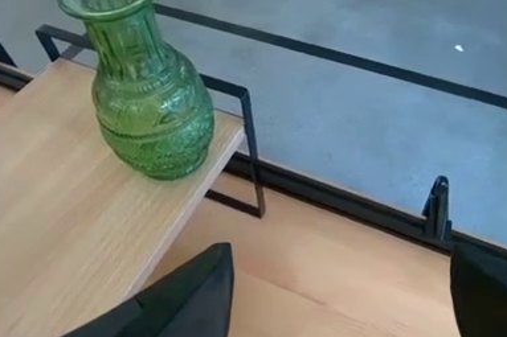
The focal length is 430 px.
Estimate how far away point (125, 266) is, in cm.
27.3
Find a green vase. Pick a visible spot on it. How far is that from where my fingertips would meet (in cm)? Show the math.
Where the fingertips would meet: at (341, 264), depth ≈ 10.9 cm
Green vase: at (152, 103), depth ≈ 25.2 cm
Forward = object depth - fingertip depth = 25.2 - 10.9 = 14.3 cm
Right of the fingertips ≈ -9.7 cm
Down from the fingertips ≈ -7.1 cm
Straight-line distance = √(forward² + right² + down²) = √(14.3² + (-9.7)² + (-7.1)²) = 18.7 cm
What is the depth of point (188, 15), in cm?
211.4
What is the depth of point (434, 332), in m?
0.393
